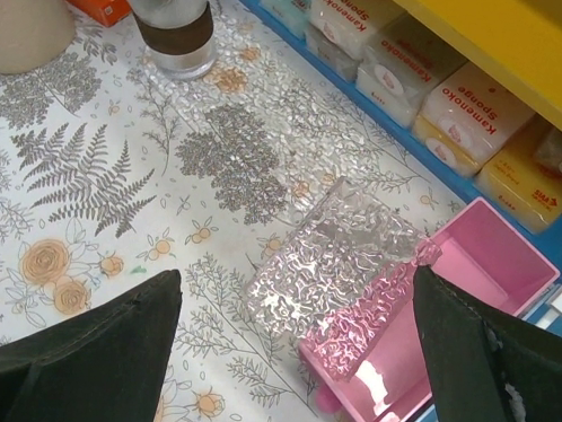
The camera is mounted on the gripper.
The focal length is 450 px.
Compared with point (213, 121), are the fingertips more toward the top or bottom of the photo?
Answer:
Bottom.
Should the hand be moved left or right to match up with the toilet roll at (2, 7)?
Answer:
Left.
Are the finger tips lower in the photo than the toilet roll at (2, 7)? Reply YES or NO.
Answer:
YES.
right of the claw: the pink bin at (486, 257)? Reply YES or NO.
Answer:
YES.
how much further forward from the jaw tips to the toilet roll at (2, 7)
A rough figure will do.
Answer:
Roughly 0.31 meters.
